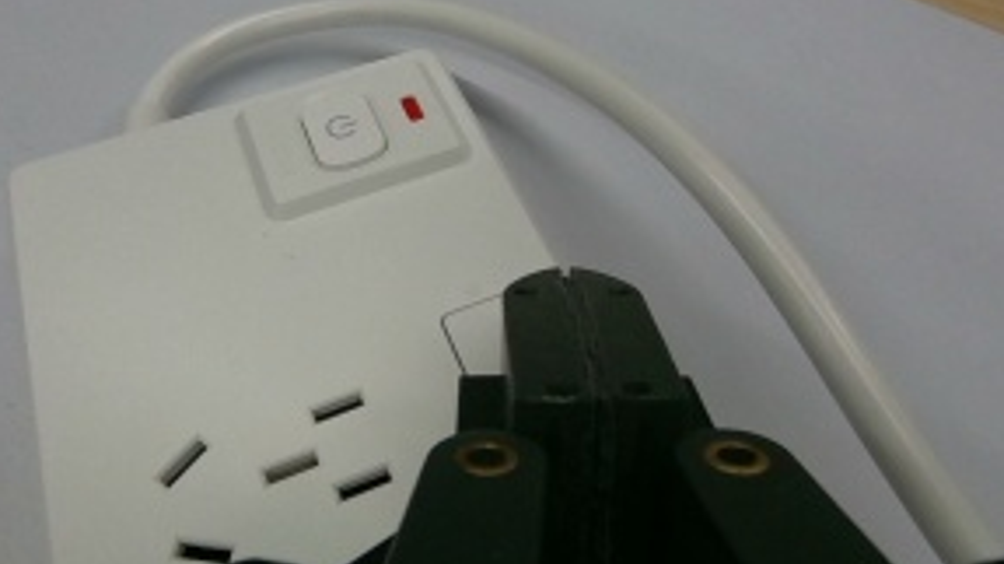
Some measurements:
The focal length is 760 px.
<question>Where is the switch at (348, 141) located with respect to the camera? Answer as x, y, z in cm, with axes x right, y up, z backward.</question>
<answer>(-2.7, 2.6, -13.8)</answer>
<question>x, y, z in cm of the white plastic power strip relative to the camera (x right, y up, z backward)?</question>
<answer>(-3.8, 0.7, -12.9)</answer>
